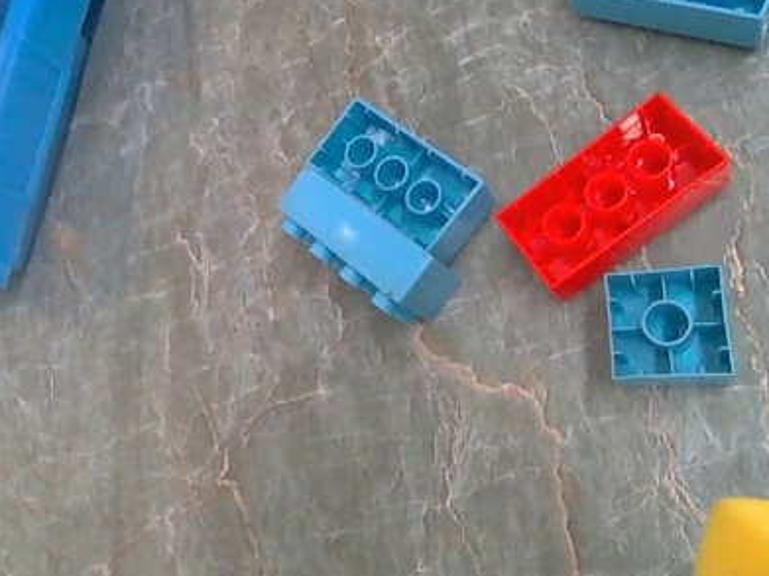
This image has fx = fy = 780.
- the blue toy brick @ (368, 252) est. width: 2.5 centimetres
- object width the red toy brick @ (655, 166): 3.4 centimetres
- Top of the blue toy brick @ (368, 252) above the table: 3.2 centimetres
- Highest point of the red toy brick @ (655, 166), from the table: 2.3 centimetres
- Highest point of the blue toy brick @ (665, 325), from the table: 2.2 centimetres
